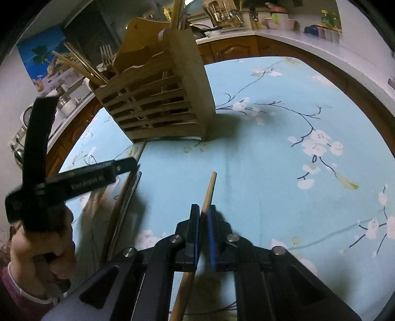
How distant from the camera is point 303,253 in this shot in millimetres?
82

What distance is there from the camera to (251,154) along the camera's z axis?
15.1 centimetres

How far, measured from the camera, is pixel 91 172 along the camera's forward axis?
103mm

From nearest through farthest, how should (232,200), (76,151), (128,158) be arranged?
(232,200) → (128,158) → (76,151)

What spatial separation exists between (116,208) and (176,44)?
0.19 meters

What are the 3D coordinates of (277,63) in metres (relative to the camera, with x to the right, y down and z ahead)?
(0.203, -0.279, 0.290)

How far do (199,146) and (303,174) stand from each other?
0.12m

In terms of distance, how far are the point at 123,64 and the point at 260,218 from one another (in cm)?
21.2

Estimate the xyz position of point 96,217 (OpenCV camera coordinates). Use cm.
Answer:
(-14.3, 6.6, 16.8)

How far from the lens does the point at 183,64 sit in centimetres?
12.2

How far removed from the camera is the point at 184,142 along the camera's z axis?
7.72 inches

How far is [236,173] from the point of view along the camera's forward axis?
144 millimetres

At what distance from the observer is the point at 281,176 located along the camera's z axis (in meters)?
0.13

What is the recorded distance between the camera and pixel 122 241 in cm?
13.5

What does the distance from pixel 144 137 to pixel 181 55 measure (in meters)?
0.14

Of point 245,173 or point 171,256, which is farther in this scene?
point 245,173

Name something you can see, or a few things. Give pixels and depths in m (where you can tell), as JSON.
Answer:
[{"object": "wooden chopstick", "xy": [209, 189], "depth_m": 0.144}, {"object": "cluttered counter", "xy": [288, 36]}, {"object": "fork", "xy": [106, 55], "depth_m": 0.154}, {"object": "tablecloth", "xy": [271, 172], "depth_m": 0.132}, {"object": "wooden utensil caddy", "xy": [172, 98], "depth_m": 0.151}]

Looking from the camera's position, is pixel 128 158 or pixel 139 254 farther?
pixel 128 158
